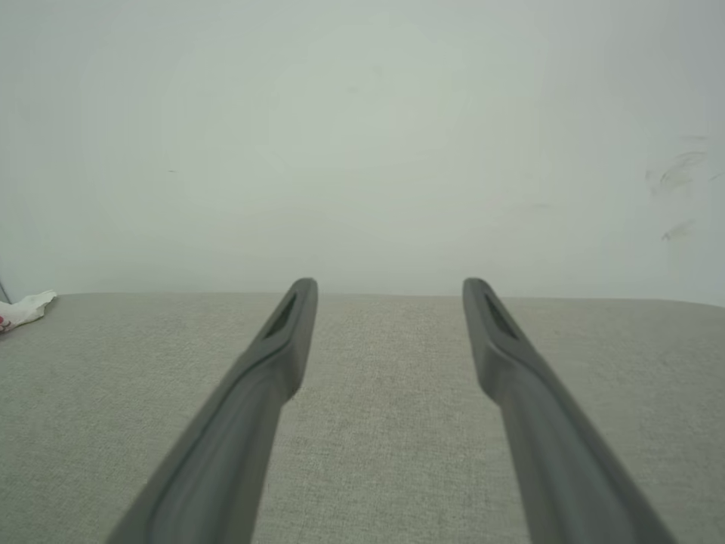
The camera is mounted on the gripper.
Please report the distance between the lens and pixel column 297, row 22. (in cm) ~55.1 centimeters
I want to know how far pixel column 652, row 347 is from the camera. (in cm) ~33.2 centimeters
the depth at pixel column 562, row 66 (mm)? ~489 millimeters
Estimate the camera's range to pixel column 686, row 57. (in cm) ~44.4 centimeters
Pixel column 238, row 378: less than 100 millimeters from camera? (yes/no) yes
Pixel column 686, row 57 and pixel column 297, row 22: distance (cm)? ~54.8 centimeters
